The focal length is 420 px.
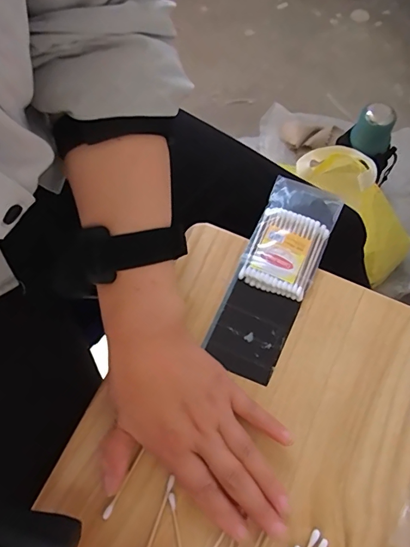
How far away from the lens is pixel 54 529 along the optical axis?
24.1 cm

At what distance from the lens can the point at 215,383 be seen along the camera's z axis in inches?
11.73

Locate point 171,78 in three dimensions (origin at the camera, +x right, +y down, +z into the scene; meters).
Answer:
(-0.019, -0.119, 0.262)

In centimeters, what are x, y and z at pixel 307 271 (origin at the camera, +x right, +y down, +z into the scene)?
(8.9, -0.1, 35.5)

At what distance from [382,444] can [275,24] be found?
1.322m

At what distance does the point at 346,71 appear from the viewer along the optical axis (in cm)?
124.0

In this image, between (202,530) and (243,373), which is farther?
(243,373)

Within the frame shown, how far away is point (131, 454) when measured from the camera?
0.967ft

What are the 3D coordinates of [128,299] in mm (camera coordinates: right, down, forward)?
(-48, 17, 271)

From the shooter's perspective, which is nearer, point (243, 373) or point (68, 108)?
point (68, 108)

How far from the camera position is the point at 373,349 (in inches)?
13.03

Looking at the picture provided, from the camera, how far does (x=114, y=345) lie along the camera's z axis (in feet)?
0.920

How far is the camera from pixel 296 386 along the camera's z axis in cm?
32.5

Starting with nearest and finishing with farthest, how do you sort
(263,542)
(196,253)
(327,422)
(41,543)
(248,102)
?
1. (41,543)
2. (263,542)
3. (327,422)
4. (196,253)
5. (248,102)

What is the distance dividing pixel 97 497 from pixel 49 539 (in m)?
0.072

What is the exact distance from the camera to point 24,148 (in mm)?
232

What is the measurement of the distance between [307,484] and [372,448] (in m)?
0.055

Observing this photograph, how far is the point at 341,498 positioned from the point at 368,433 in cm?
5.0

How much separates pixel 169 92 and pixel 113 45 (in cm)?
4.0

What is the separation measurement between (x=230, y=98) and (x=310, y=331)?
3.223 ft

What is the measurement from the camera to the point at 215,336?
34.4 centimetres

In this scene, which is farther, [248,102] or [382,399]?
[248,102]

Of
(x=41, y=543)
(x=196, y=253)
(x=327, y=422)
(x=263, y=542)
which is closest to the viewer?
(x=41, y=543)
